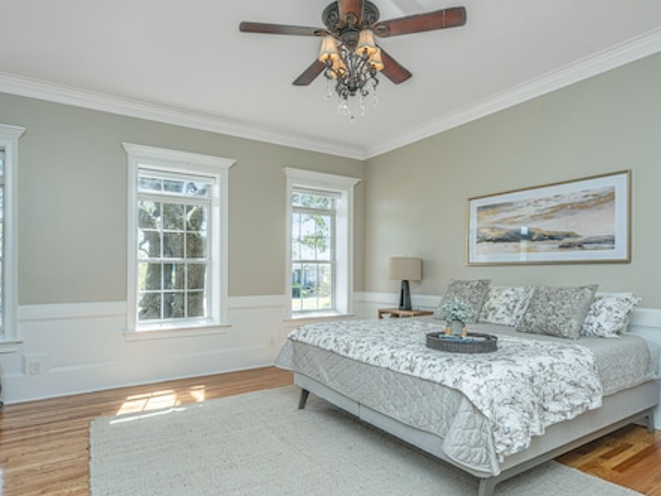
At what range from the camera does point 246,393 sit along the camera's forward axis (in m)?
3.78

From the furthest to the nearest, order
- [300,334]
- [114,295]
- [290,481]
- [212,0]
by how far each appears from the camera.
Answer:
[114,295] > [300,334] > [212,0] > [290,481]

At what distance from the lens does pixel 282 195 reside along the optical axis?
5146mm

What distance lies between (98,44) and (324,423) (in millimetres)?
3287

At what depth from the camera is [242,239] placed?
190 inches

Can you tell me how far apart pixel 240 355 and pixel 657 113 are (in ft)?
14.5

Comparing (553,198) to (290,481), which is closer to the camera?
(290,481)

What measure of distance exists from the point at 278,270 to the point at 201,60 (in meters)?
2.48

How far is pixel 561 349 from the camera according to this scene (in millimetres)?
2361

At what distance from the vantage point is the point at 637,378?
267 centimetres

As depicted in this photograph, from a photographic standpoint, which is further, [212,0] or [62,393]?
[62,393]

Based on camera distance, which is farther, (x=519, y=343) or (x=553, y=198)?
(x=553, y=198)

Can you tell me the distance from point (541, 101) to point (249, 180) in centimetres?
310

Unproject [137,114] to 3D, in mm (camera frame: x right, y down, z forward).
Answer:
(-1958, -1339, 4251)

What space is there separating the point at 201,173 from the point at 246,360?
2196 millimetres

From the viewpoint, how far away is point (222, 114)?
455 centimetres

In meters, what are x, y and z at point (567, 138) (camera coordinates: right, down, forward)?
(2.02, -0.92, 3.59)

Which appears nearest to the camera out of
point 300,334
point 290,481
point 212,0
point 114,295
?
point 290,481

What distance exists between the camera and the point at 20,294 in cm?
363

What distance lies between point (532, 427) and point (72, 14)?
12.0ft

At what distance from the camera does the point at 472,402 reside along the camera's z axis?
184 cm

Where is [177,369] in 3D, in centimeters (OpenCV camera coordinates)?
(-163, 130, 433)

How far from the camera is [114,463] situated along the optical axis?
239cm
